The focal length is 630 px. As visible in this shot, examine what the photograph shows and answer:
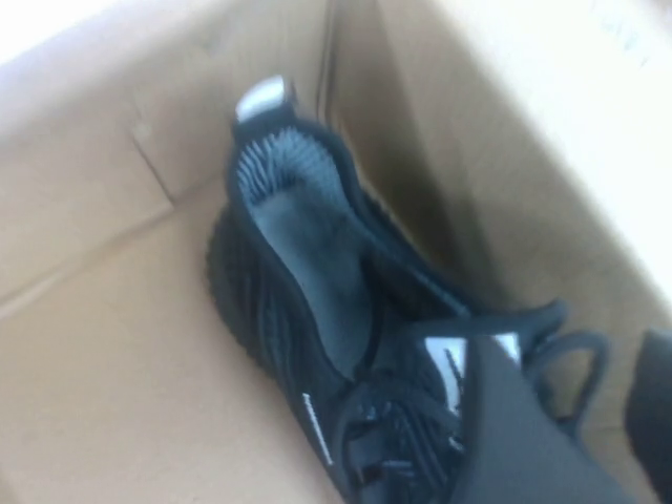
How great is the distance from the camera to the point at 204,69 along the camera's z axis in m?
0.21

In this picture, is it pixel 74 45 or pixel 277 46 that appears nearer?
pixel 74 45

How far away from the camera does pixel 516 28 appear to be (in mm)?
204

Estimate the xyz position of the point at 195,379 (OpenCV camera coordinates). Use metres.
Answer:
(-0.059, 0.054, 0.283)

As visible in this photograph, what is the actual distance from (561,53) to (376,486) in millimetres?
154

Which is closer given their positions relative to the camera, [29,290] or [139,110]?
[139,110]

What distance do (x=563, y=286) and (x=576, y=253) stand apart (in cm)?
1.8

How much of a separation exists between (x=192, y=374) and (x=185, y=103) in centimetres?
12.3

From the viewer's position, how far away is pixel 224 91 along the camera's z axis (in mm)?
231

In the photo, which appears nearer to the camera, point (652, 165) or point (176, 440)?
point (652, 165)

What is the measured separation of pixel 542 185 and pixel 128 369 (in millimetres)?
191

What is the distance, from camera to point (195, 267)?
296 millimetres

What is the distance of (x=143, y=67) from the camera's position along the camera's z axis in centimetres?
19.3

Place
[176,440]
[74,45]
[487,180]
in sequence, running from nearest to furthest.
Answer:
[74,45], [487,180], [176,440]

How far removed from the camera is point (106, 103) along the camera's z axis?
0.20m

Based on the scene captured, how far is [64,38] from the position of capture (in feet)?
0.60

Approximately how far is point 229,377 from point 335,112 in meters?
0.13

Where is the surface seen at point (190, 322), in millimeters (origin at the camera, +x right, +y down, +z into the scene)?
(-62, 29, 289)

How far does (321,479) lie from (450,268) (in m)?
0.11

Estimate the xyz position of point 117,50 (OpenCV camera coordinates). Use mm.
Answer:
(-62, -61, 188)

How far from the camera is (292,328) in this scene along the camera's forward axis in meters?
0.22

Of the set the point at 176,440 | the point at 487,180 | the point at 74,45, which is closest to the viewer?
the point at 74,45

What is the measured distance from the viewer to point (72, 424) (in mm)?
276
